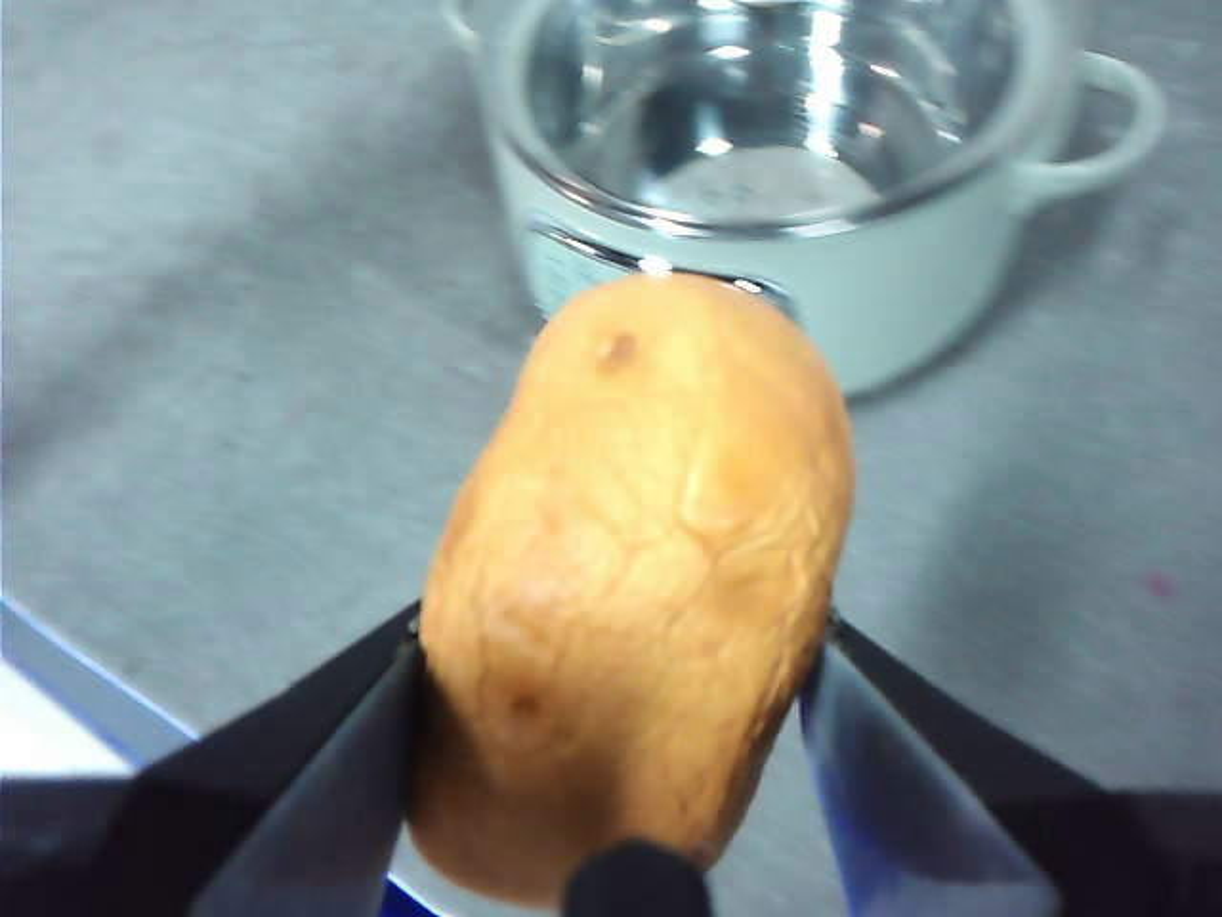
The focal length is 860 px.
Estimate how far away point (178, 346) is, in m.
0.481
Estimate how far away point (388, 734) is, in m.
0.104
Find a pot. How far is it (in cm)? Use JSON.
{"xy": [898, 268], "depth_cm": 32.4}
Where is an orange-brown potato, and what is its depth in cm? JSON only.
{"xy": [640, 575], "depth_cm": 9.5}
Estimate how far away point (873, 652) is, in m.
0.116
